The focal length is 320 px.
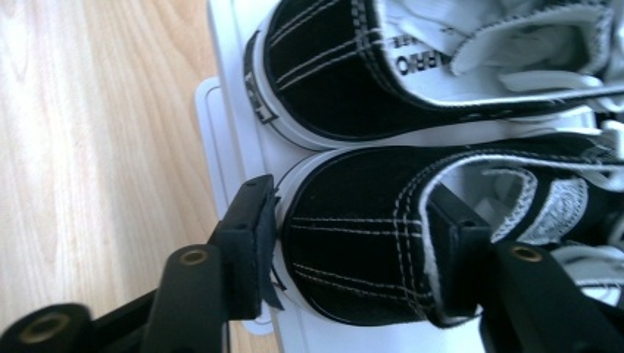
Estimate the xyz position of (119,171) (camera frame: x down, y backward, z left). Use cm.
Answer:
(-0.5, -26.7, 16.0)

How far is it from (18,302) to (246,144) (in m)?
0.242

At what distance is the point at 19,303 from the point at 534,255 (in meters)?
0.327

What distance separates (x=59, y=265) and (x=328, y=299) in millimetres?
245

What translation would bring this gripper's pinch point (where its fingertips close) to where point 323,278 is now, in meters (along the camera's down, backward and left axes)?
(0.028, -0.002, 0.005)

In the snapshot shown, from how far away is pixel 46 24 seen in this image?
0.249 metres

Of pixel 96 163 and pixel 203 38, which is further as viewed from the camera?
pixel 203 38

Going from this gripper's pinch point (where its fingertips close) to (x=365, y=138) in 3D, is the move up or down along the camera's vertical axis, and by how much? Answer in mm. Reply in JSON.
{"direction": "up", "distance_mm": 23}

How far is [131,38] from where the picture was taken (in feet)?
0.890

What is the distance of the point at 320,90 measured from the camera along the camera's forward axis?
111mm

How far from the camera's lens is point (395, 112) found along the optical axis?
0.116 meters

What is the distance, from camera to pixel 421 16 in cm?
14.8

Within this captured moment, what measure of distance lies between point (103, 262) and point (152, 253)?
36mm

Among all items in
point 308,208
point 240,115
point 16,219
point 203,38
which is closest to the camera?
point 308,208

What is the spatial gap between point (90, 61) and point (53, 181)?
10.2 cm

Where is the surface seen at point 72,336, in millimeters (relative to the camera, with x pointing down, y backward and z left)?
(26, -52, 39)

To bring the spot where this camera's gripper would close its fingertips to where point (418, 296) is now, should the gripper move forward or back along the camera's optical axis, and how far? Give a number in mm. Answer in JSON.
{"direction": "back", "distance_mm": 36}

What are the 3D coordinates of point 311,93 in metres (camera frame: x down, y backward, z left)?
(-0.030, -0.113, 0.000)

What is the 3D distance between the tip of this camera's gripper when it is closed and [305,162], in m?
0.033

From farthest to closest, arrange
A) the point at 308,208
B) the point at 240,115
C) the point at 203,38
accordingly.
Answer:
the point at 203,38
the point at 240,115
the point at 308,208

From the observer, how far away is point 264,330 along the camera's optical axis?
305 mm

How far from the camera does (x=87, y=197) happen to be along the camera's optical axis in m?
0.257

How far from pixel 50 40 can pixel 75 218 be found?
0.466 feet

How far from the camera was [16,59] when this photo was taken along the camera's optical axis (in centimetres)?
24.2

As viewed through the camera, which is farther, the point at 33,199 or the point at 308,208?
the point at 33,199

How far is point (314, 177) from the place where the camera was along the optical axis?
0.397ft

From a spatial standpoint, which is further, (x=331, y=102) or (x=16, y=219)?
(x=16, y=219)
